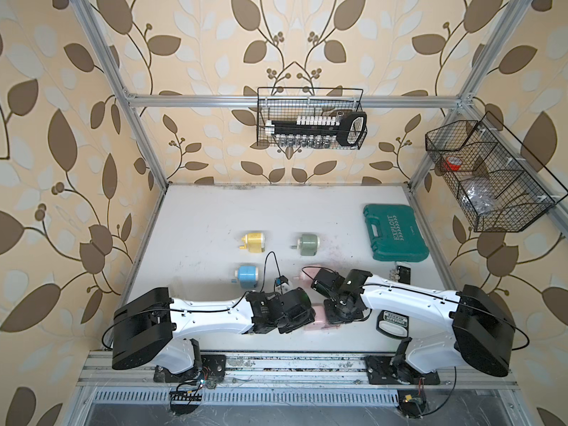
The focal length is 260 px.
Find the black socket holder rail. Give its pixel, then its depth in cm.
(349, 126), 84.7 cm
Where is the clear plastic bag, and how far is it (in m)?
(473, 196), 0.715 m
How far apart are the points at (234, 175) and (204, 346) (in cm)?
71.8
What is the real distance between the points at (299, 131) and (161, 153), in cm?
63.8
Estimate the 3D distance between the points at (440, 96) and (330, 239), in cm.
64.6
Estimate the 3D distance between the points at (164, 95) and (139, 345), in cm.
82.8
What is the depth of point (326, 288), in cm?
67.8
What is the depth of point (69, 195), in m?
0.703
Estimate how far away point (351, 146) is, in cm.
90.3
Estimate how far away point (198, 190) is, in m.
1.224
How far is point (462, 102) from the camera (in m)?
0.912
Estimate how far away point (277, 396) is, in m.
0.719
